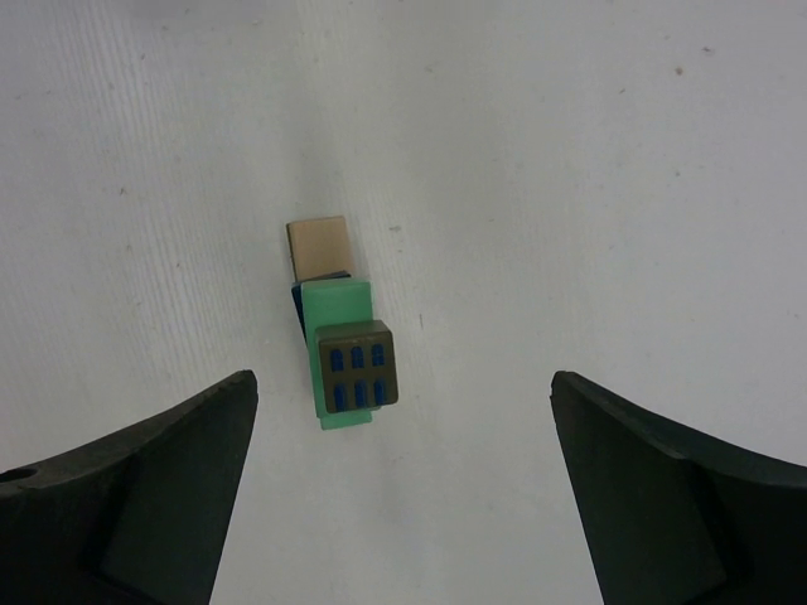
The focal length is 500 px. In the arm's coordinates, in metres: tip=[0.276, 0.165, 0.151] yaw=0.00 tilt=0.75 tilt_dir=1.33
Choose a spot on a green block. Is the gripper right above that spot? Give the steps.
Green block: at (341, 303)
Going straight down, the gripper lands at: (387, 341)
Error right in the picture ≈ -0.015 m
Error up in the picture ≈ 0.011 m
Picture right, in the arm's axes = (cos(yaw), sin(yaw)) = (cos(0.00), sin(0.00)) = (1.000, 0.000)
Picture up, in the arm's axes = (-sin(yaw), cos(yaw)) = (0.000, 1.000)
Move = error right × picture right + error up × picture up = -0.015 × (1.000, 0.000) + 0.011 × (0.000, 1.000) = (-0.015, 0.011) m
New position = tip + move = (0.276, 0.165) + (-0.015, 0.011) = (0.261, 0.176) m
Distance to move = √((-0.015)² + 0.011²) = 0.019 m
Lined up (within 0.02 m)? 0.019 < 0.02, so yes
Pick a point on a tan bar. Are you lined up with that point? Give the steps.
Tan bar: at (319, 243)
Going straight down, the gripper lands at: (387, 341)
Error right in the picture ≈ -0.021 m
Error up in the picture ≈ 0.035 m
Picture right, in the arm's axes = (cos(yaw), sin(yaw)) = (cos(0.00), sin(0.00)) = (1.000, 0.000)
Picture up, in the arm's axes = (-sin(yaw), cos(yaw)) = (0.000, 1.000)
Move = error right × picture right + error up × picture up = -0.021 × (1.000, 0.000) + 0.035 × (0.000, 1.000) = (-0.021, 0.035) m
New position = tip + move = (0.276, 0.165) + (-0.021, 0.035) = (0.255, 0.200) m
Distance to move = √((-0.021)² + 0.035²) = 0.041 m
Lined up (within 0.02 m)? 0.041 ≥ 0.02, so no
